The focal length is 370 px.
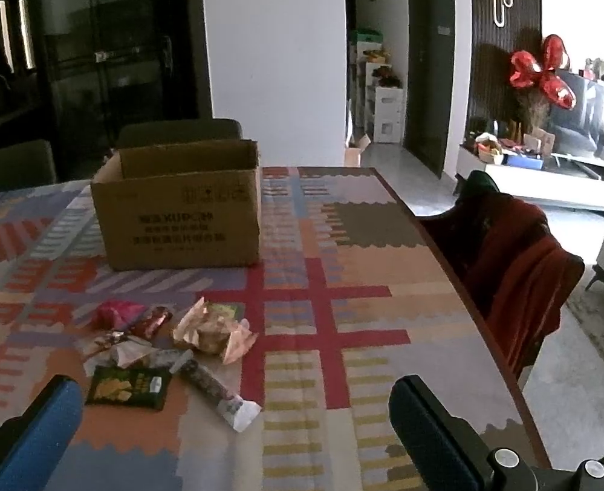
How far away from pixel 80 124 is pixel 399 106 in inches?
120.40

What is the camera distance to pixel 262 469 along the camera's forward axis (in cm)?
28.3

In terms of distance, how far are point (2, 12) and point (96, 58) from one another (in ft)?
3.032

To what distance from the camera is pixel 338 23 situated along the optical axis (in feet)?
4.677

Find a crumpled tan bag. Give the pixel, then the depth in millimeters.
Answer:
(213, 331), 374 millimeters

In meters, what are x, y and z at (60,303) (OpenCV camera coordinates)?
(-0.343, 0.082, 0.449)

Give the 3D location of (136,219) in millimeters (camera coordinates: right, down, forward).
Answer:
(-227, -38, 478)

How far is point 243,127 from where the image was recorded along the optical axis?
5.301 ft

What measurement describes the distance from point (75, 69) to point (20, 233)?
4.133ft

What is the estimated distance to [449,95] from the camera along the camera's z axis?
2761 millimetres

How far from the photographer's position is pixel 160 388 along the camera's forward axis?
339 millimetres

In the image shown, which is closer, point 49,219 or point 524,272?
point 524,272

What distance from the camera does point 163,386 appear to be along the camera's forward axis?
344 millimetres

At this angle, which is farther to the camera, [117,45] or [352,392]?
[117,45]

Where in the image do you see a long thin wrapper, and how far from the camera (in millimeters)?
[222,390], 337 millimeters

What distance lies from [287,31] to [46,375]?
154.5cm

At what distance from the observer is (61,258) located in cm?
54.9

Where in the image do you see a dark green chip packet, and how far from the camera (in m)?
[129,387], 0.333 m

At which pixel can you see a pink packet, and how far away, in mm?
(118,314), 403 mm

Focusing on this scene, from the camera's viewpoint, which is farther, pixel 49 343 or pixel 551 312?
pixel 551 312

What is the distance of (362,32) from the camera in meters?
3.867
